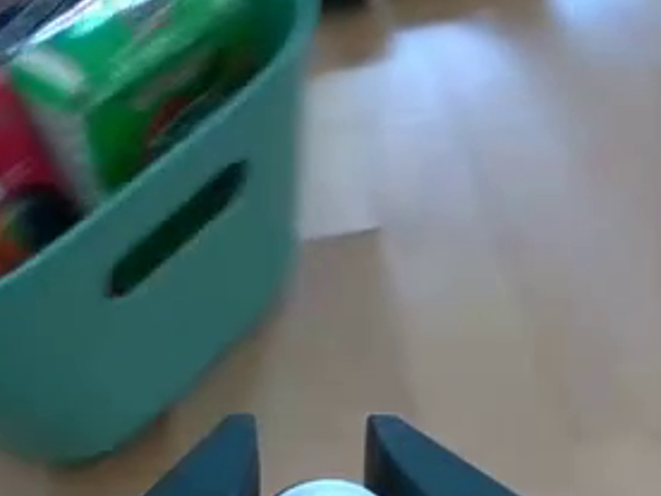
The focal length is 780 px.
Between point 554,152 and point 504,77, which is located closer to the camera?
point 554,152

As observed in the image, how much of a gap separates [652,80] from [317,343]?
8.37 inches

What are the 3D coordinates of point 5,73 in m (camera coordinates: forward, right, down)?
(0.238, -0.102, -0.055)

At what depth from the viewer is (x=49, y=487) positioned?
274 millimetres

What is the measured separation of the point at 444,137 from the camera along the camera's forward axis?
38.2 centimetres

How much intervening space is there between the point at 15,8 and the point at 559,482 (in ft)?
0.888

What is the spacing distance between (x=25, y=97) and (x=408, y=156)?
0.190m

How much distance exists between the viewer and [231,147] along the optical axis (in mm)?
235

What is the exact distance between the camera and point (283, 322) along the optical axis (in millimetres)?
318

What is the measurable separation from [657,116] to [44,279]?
294mm

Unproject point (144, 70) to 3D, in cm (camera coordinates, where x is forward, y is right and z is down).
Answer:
(24.3, -5.9, -5.5)

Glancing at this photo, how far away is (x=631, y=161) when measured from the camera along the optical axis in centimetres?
36.1

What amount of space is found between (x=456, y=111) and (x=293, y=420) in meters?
0.184

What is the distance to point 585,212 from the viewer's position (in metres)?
0.343

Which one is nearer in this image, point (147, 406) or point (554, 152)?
point (147, 406)

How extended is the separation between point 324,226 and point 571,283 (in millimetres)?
105

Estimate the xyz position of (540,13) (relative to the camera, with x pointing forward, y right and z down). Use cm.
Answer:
(43.9, 10.9, -12.3)

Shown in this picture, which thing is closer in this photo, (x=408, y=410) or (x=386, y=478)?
(x=386, y=478)

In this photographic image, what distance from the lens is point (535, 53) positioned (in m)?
0.418

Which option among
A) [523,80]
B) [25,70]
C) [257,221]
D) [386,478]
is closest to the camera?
[386,478]

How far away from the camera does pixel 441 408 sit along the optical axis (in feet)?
0.940

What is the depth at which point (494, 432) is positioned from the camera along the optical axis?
0.278 metres

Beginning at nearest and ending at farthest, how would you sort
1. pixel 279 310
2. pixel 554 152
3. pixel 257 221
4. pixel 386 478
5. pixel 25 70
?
pixel 386 478
pixel 25 70
pixel 257 221
pixel 279 310
pixel 554 152
